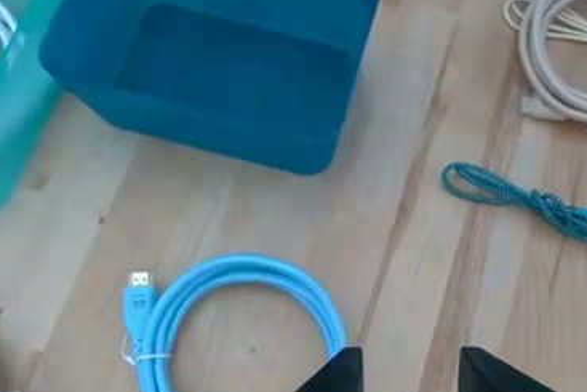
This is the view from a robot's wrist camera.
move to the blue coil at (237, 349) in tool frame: left: 91 mm; down: 105 mm; forward: 202 mm
